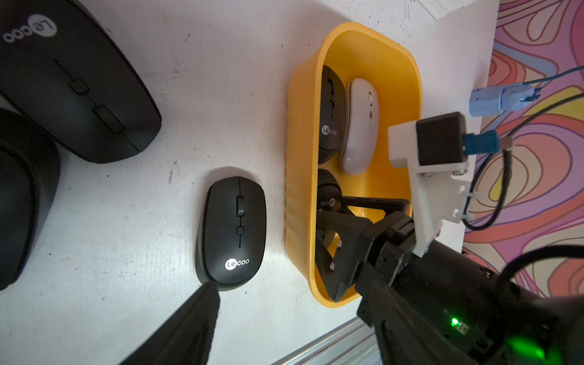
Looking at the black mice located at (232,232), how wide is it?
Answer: 56 millimeters
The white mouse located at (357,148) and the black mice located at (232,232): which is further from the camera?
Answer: the white mouse
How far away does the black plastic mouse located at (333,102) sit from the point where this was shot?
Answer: 211 millimeters
